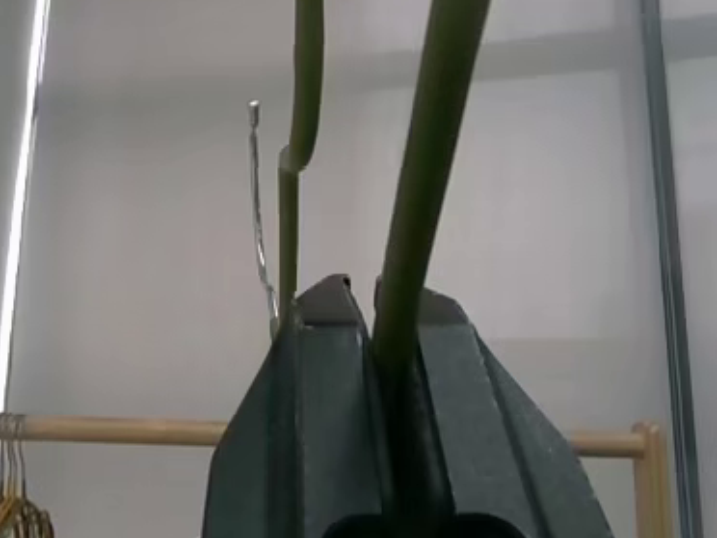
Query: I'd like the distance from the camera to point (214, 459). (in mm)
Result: Around 69 mm
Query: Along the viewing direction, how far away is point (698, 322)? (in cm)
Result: Around 119.8 cm
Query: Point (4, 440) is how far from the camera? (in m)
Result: Around 0.782 m
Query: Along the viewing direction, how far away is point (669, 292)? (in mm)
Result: Around 1198 mm
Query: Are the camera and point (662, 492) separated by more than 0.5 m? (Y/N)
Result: Y
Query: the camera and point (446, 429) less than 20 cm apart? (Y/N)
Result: Y
